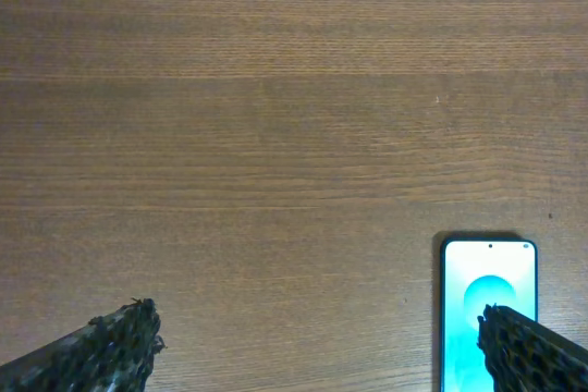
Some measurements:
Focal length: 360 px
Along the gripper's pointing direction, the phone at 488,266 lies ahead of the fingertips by 15 cm.
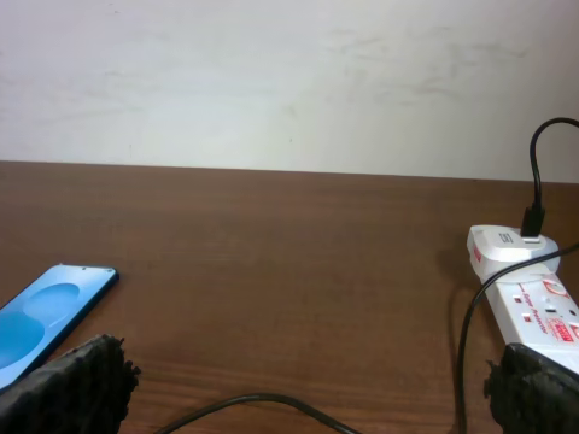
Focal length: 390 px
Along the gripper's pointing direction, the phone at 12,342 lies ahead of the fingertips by 16 cm.
